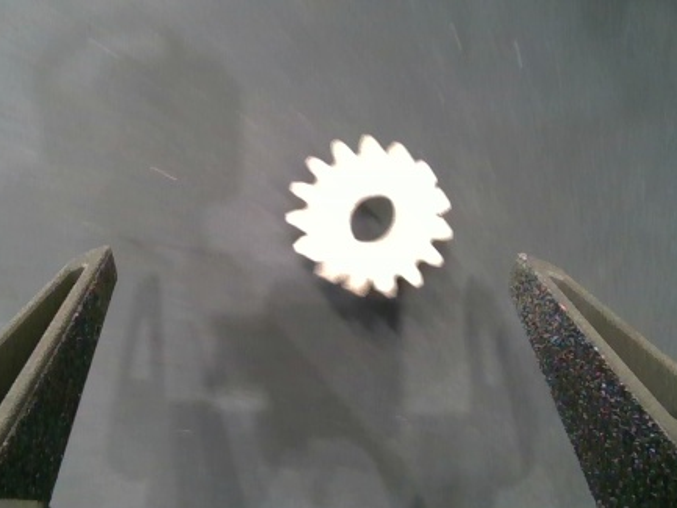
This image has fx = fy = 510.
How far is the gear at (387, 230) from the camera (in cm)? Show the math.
True size ~ 4.2 cm
Edges: (311, 172), (431, 264)
Size in the image = sqrt((431 - 311)**2 + (264 - 172)**2) = 151 px
Depth = focal length * true size / size in the image = 510 * 4.2 / 151 = 14.2 cm
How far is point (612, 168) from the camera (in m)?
0.16
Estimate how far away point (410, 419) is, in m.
0.16
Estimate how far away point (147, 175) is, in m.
0.16
